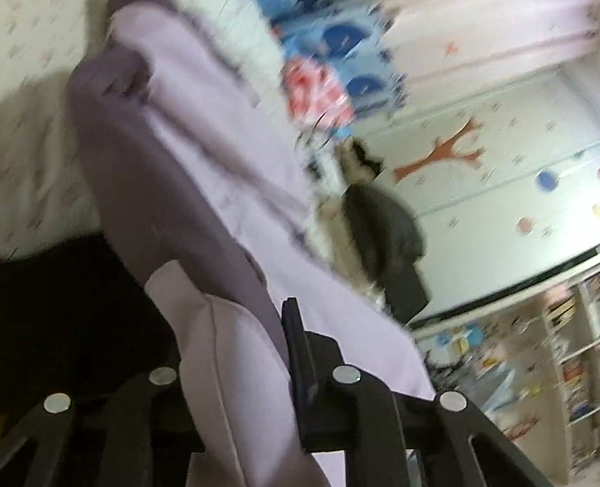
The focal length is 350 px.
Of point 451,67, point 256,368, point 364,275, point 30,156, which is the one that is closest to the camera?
point 256,368

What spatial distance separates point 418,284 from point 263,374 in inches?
68.66

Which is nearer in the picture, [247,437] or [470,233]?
[247,437]

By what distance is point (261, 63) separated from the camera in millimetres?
1002

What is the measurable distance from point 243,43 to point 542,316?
2104 millimetres

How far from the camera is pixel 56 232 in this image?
0.252m

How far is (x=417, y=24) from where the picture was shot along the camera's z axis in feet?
4.201

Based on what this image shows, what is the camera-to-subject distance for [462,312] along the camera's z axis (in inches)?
66.65

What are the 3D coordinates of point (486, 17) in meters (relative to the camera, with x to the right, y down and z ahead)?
(0.980, -1.085, 1.276)

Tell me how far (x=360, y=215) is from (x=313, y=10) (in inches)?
37.78

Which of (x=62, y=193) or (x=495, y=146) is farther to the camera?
(x=495, y=146)

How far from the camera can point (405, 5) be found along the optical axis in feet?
3.827

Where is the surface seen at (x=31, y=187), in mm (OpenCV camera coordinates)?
(-215, -43, 217)

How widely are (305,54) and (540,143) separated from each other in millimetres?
1517

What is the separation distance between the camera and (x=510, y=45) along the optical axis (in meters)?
1.465

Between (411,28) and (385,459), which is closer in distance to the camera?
(385,459)

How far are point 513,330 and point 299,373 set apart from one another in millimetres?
2275

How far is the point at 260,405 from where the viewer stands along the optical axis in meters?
0.071

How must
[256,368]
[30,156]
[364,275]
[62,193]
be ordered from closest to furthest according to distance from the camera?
[256,368] < [30,156] < [62,193] < [364,275]

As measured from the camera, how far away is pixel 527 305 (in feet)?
5.930

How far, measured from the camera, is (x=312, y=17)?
118.7 cm

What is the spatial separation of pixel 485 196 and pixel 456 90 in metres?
0.639

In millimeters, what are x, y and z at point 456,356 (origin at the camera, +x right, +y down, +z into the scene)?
(876, 624, 1717)
